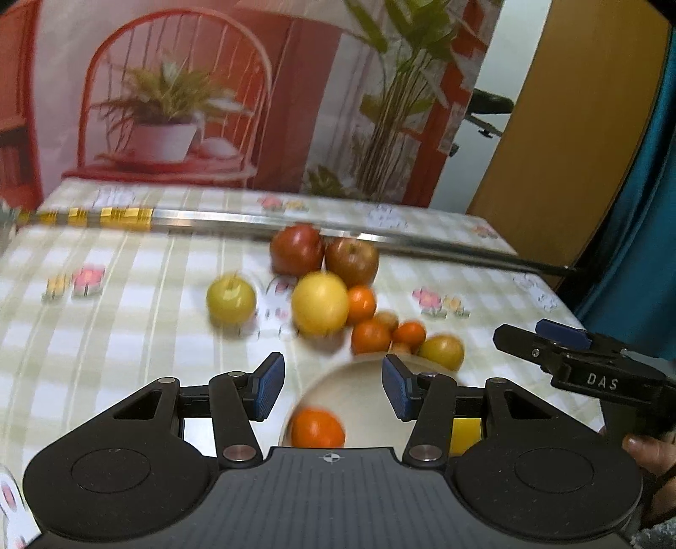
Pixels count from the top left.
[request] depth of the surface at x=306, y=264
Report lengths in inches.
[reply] 12.7 inches
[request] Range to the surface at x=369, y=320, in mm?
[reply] 291 millimetres
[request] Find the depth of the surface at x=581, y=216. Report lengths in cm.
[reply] 53.4 centimetres
